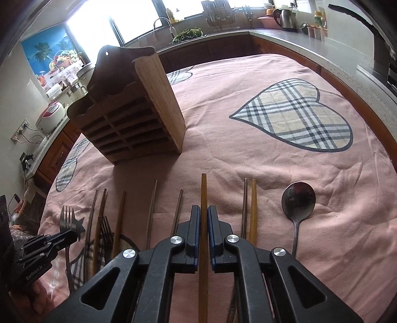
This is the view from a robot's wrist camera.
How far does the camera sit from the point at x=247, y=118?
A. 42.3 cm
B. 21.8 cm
B. 21.8 cm
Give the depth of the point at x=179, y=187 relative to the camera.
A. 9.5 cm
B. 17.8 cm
B. 17.8 cm
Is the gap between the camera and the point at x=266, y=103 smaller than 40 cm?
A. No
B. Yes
B. Yes
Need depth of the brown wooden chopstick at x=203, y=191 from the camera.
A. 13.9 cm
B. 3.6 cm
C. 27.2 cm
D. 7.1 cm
A. 13.9 cm
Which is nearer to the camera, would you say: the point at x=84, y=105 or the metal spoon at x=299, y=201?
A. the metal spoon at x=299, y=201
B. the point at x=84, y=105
A. the metal spoon at x=299, y=201
